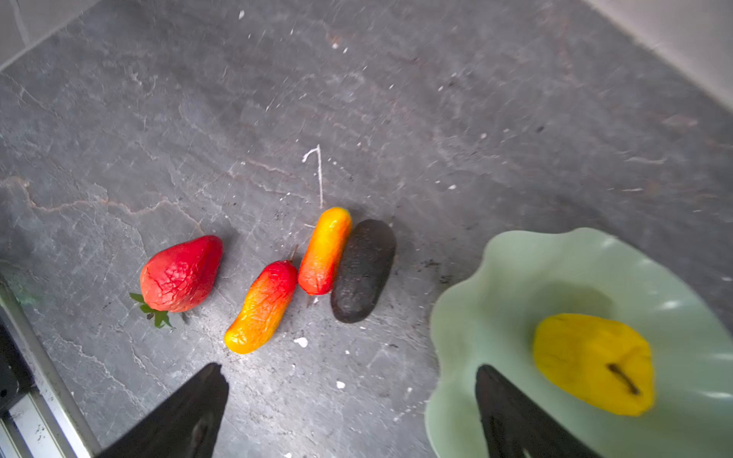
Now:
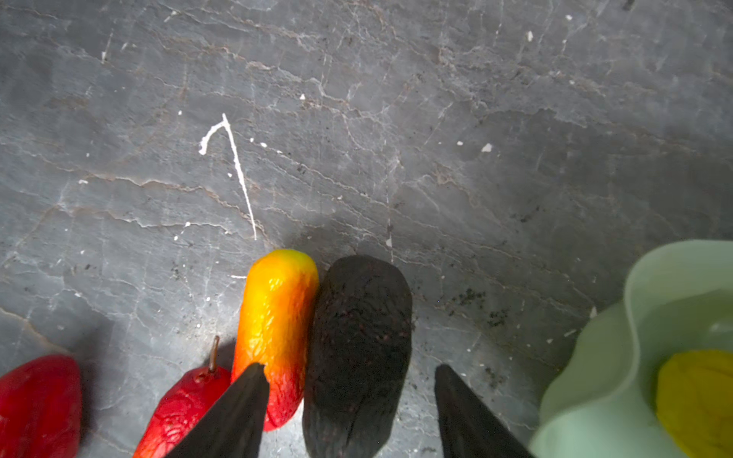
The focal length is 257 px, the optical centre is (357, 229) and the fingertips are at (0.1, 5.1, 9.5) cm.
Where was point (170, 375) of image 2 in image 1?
[261, 268]
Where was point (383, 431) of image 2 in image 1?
[371, 299]
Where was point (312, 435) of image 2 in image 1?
[337, 292]
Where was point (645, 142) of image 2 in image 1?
[544, 201]
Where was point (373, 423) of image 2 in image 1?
[367, 290]
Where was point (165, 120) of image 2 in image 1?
[289, 142]
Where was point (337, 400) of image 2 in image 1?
[352, 274]
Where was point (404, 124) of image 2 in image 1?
[409, 167]
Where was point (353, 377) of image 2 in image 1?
[362, 263]
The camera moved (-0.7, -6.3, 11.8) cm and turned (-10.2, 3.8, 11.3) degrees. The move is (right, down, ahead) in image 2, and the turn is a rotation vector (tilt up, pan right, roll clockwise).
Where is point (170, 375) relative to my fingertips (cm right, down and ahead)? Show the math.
Same point in image 1: (261, 268)
Lens distortion: small
With the camera's turn undone = (261, 268) rotated by (10.2, -3.8, -11.3) degrees = (248, 242)
Disparity in y = 242 - 375 = -133 px
Pixels from centre = 242 - 229 = 13 px
Depth = (focal length * move down - pixels from centre * move ahead) / disparity = (257 * (-6.3) - 13 * 11.8) / (-133) = (-1619.1 - 153.4) / (-133) = -1772.5 / (-133) = 13.3 cm
Right of the camera ≈ -9.7 cm
Down from the camera ≈ 7.1 cm
Offset = (right, down, depth) - fingertips = (-9.7, 7.1, 13.3) - (0.1, 5.1, 9.5) = (-9.8, 2.0, 3.8) cm
Between the fingers? no
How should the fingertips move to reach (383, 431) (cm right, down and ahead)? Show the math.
Same point in image 1: (371, 299)
Lens distortion: small
With the camera's turn undone = (371, 299) rotated by (10.2, -3.8, -11.3) degrees = (362, 250)
Disparity in y = 250 - 431 = -181 px
Pixels from centre = 250 - 229 = 21 px
Depth = (focal length * move down - pixels from centre * move ahead) / disparity = (257 * (-6.3) - 21 * 11.8) / (-181) = (-1619.1 - 247.8) / (-181) = -1866.9 / (-181) = 10.3 cm
Right of the camera ≈ 1.0 cm
Down from the camera ≈ 7.6 cm
Offset = (right, down, depth) - fingertips = (1.0, 7.6, 10.3) - (0.1, 5.1, 9.5) = (0.9, 2.5, 0.8) cm
Between the fingers? no
